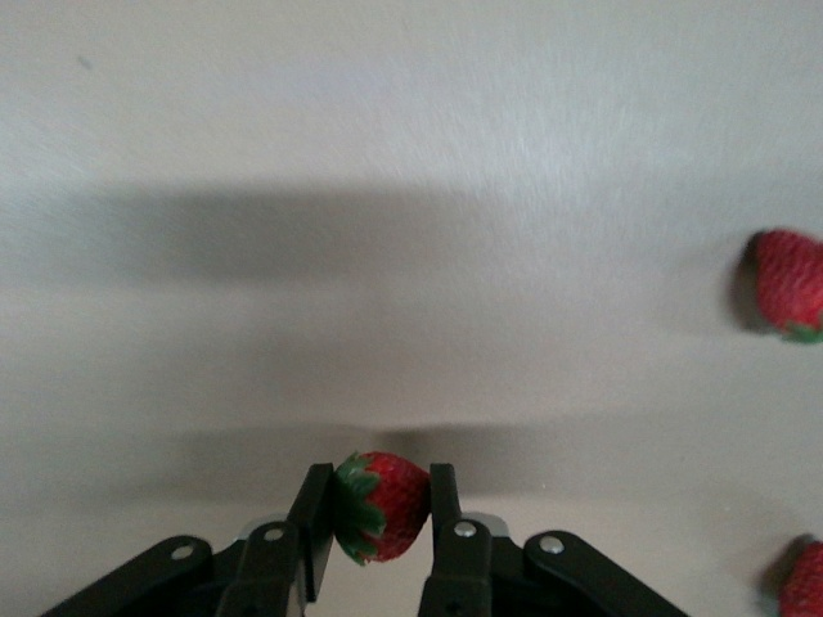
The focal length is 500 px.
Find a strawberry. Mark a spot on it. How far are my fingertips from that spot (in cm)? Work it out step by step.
Where the fingertips would meet: pixel (382, 491), depth ≈ 16.4 cm
Strawberry: pixel (381, 505), depth ≈ 14.1 cm
Forward = object depth − fingertip depth = 14.1 − 16.4 = -2.3 cm
Right of the fingertips ≈ 0.1 cm
Down from the fingertips ≈ -0.4 cm
Straight-line distance = √(forward² + right² + down²) = √((-2.3)² + 0.1² + (-0.4)²) = 2.3 cm
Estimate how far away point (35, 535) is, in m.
0.184
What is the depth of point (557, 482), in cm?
18.1
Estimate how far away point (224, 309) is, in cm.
16.5
